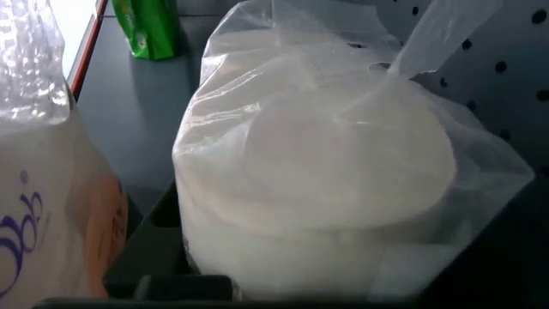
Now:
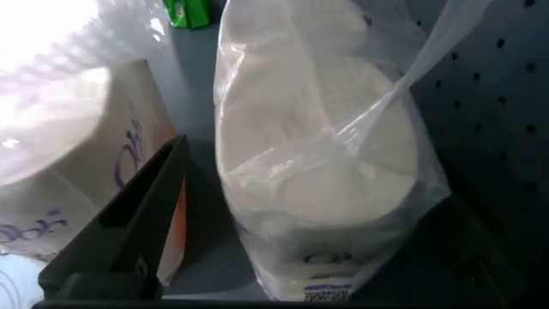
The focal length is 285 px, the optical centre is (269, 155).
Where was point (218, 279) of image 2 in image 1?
out of view
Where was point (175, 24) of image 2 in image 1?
[136, 54]
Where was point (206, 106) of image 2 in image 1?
[162, 147]
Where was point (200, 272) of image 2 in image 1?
out of view
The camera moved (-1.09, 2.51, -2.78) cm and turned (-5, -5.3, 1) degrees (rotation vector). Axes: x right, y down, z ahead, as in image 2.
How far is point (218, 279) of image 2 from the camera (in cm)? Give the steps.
Same point in image 1: out of view, so can't triangulate
Depth ≈ 21.0 cm
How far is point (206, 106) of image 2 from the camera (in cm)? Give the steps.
Same point in image 1: (162, 147)
Lens distortion: small
Without the rotation = (162, 147) rotated by (5, 5.3, -1) degrees = (190, 124)
Shift in y = 124 - 106 = 18 px
Pixels from centre = 124 - 155 = -31 px
Depth = (focal length · move down - pixels from centre · move ahead) / shift = (285 · 2.51 - (-31) · (-2.78)) / 18 = (715.35 - 86.18) / 18 = 629.17 / 18 = 35.0 cm
